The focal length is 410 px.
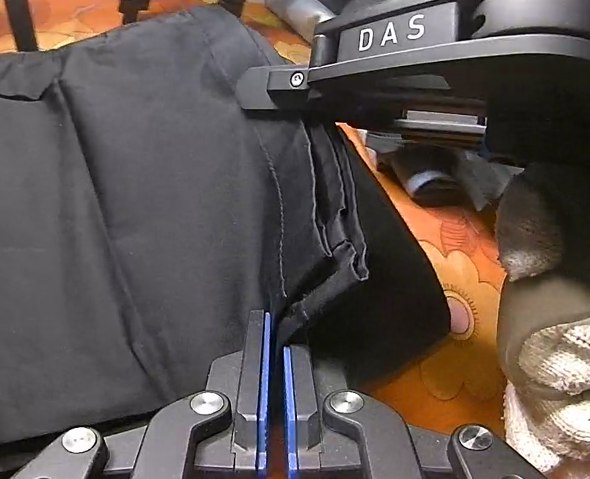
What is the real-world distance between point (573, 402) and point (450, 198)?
203 millimetres

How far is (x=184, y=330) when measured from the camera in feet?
0.412

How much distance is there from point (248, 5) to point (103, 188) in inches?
13.98

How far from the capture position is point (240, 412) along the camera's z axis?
8.0cm

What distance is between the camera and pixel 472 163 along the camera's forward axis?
25.1 centimetres

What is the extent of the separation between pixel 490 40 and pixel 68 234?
138mm

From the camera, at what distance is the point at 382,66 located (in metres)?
0.086

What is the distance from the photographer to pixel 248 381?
0.299 ft

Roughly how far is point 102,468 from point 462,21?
111 millimetres

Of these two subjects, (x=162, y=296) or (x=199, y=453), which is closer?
(x=199, y=453)

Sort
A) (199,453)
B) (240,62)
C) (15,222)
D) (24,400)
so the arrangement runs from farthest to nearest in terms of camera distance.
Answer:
(240,62)
(15,222)
(24,400)
(199,453)

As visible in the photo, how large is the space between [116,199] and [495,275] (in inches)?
8.47

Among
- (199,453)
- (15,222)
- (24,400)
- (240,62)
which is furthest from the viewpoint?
(240,62)

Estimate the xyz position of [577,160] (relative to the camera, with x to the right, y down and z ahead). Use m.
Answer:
(0.063, -0.016, 0.075)

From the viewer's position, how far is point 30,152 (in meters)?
0.140

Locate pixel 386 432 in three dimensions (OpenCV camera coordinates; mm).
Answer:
(18, 38, 73)

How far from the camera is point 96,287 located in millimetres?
126

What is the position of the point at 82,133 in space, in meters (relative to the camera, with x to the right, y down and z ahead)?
(-0.085, -0.042, 0.146)

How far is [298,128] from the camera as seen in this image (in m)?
0.135

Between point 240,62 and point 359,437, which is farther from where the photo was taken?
point 240,62

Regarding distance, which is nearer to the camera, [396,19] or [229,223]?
[396,19]

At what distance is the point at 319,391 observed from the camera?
8.9 cm

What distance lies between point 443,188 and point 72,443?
25.1 cm
